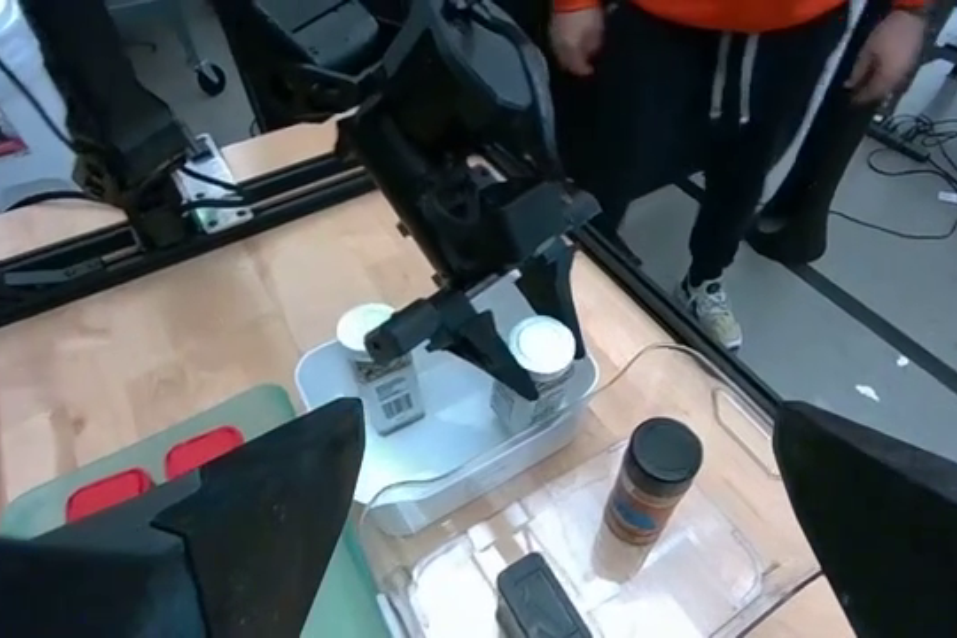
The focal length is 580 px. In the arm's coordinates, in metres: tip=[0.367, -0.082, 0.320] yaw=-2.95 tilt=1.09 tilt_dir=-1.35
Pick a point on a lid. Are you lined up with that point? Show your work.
Lid: pixel (544, 348)
Going straight down, the gripper lands: below the image
Error right in the image ≈ -0.002 m
Error up in the image ≈ 0.193 m
Image right, in the arm's axes = (cos(yaw), sin(yaw)) = (cos(-2.95), sin(-2.95)) = (-0.982, -0.190)
Image up, in the arm's axes = (-sin(yaw), cos(yaw)) = (0.190, -0.982)
Move = error right · image right + error up · image up = -0.002 · (-0.982, -0.190) + 0.193 · (0.190, -0.982) = (0.039, -0.189) m
Target = tip + move = (0.367, -0.082) + (0.039, -0.189) = (0.406, -0.271) m
Length of the move = √(0.039² + (-0.189)²) = 0.193 m
Lined up (within 0.02 m)? 0.193 ≥ 0.02, so no
